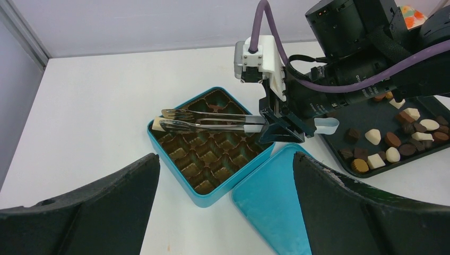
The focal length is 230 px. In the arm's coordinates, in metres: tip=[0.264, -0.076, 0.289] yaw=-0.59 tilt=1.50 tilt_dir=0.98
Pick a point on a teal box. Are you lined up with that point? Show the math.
Teal box: at (192, 156)
Going straight down, the gripper lands at: (218, 238)
Offset right in the image ≈ -0.052 m
Offset up in the image ≈ 0.139 m
Image right, in the arm's axes = (cos(yaw), sin(yaw)) = (cos(-0.59), sin(-0.59)) = (0.831, -0.556)
Image up, in the arm's axes = (-sin(yaw), cos(yaw)) = (0.556, 0.831)
Move = offset right × image right + offset up × image up = -0.052 × (0.831, -0.556) + 0.139 × (0.556, 0.831) = (0.034, 0.144) m
New position = tip + move = (0.264, -0.076) + (0.034, 0.144) = (0.298, 0.068) m
Length of the move = √(0.034² + 0.144²) = 0.148 m
Lined up (within 0.02 m)? 0.148 ≥ 0.02, so no
